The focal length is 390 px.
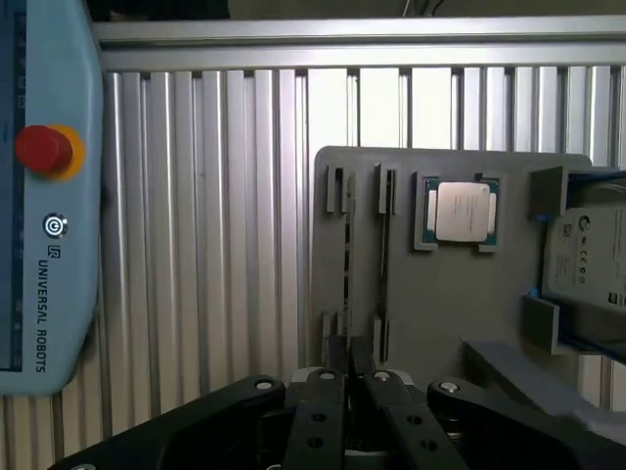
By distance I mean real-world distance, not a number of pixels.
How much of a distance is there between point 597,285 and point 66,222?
34.2 centimetres

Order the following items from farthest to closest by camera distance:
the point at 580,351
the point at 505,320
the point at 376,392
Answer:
1. the point at 505,320
2. the point at 580,351
3. the point at 376,392

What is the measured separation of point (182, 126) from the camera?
0.298 metres

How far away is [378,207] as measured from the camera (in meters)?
0.271

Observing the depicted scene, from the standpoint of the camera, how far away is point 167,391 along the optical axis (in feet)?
0.997

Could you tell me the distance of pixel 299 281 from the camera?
300 mm

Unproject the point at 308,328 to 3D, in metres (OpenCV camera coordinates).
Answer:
(-0.003, 0.069, 0.300)

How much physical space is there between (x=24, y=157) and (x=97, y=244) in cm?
6.8

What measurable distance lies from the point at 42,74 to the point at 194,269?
0.166 meters

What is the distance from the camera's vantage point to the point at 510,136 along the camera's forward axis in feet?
0.966

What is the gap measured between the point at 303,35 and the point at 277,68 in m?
0.031

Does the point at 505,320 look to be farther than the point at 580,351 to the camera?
Yes

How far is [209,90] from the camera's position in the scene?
297 mm

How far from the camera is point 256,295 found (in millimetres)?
301

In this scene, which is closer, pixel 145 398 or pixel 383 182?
pixel 383 182

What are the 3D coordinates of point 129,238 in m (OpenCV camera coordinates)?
(-0.144, -0.001, 0.302)

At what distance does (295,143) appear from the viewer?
298 millimetres

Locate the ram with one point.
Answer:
(347, 269)
